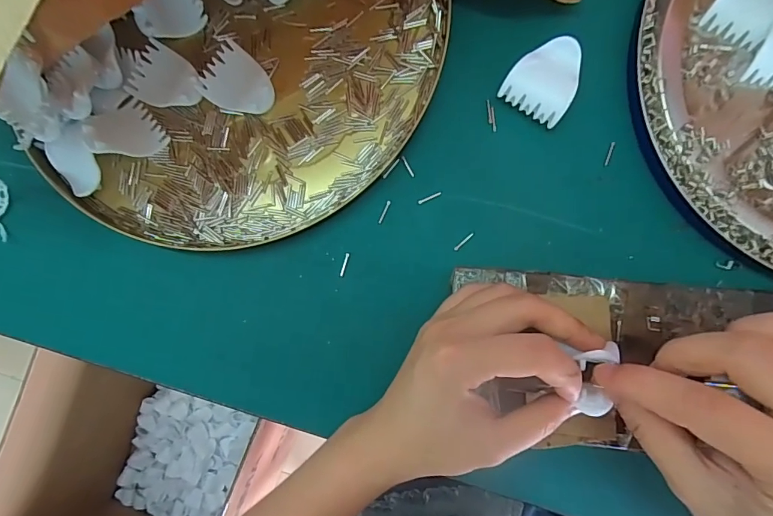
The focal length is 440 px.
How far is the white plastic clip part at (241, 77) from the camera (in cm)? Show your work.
Endpoints: (209, 63), (272, 107)
Physical size ≈ 5.1 cm
Size in the image = √((272 - 209)² + (107 - 63)²) = 77 px
Depth = focal length × physical size / size in the image = 440 × 5.1 / 77 = 29.1 cm
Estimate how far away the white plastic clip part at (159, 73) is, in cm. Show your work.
Endpoints: (125, 88), (201, 88)
Physical size ≈ 5.2 cm
Size in the image = 201 - 125 = 76 px
Depth = focal length × physical size / size in the image = 440 × 5.2 / 76 = 30.1 cm
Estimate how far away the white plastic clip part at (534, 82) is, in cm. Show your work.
Endpoints: (573, 37), (525, 114)
Physical size ≈ 5.5 cm
Size in the image = √((573 - 525)² + (114 - 37)²) = 91 px
Depth = focal length × physical size / size in the image = 440 × 5.5 / 91 = 26.6 cm
